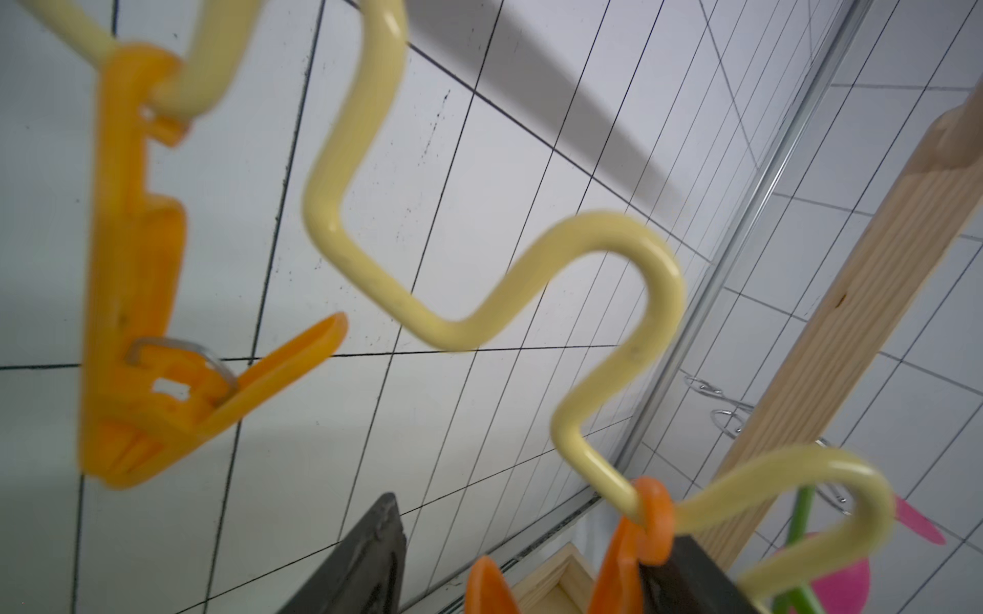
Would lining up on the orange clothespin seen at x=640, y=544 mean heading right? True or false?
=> true
